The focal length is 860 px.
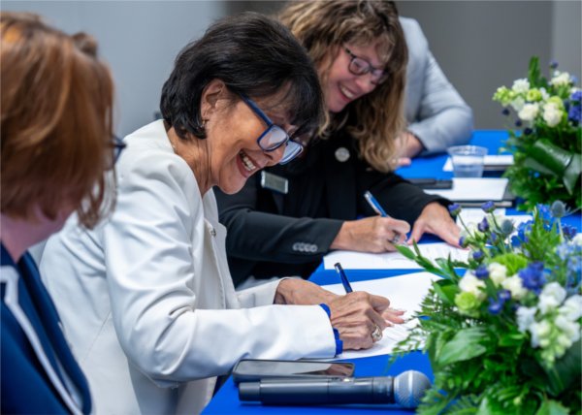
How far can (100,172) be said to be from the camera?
1.16 m

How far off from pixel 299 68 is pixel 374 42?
1074 mm

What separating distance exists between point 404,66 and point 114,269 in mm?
1730

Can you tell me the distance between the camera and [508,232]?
1.48 m

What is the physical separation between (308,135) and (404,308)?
0.46m

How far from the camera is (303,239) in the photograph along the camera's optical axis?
263cm

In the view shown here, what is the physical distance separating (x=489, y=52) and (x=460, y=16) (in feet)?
1.16

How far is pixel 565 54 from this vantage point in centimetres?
648

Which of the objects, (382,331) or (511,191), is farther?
(511,191)

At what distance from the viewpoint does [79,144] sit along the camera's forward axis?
3.65 ft

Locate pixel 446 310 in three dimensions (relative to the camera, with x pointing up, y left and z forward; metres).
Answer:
(-0.17, -0.25, 1.39)

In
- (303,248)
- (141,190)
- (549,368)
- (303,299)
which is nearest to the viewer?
(549,368)

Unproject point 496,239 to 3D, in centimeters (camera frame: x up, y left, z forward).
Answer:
(-6, -35, 147)

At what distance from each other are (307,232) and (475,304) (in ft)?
4.63

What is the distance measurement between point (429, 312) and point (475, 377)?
0.17 meters

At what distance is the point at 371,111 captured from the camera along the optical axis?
312 cm

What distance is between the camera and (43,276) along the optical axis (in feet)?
5.93

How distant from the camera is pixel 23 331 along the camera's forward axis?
126cm

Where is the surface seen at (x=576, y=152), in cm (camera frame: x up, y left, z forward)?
(18, -93, 278)

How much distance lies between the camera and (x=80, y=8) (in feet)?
11.5

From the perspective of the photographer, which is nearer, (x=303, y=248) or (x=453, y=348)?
(x=453, y=348)

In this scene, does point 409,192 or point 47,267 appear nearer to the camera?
point 47,267

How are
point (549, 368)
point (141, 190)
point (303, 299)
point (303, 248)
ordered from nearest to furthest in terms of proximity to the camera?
point (549, 368)
point (141, 190)
point (303, 299)
point (303, 248)
